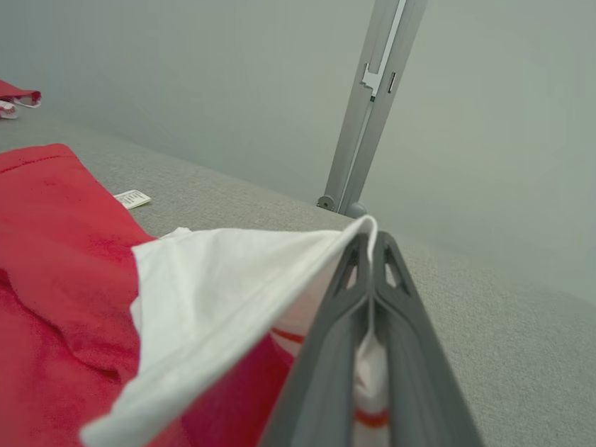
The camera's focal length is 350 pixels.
Say which is nearer to the lens: the point at <584, 255> or the point at <504, 441>.
Answer:
The point at <504, 441>
Depth estimate for the point at <13, 205>, please. Report lengths in mm.
Answer:
277mm
What's the z-distance of the point at <182, 42> from the camera, in mm?
Answer:
669mm
What margin of depth does the point at <256, 77> have over the point at <571, 391>, in mm?
Answer:
403mm
So how far away from us is the point at <17, 2> in this picture, in mm?
Answer:
736mm
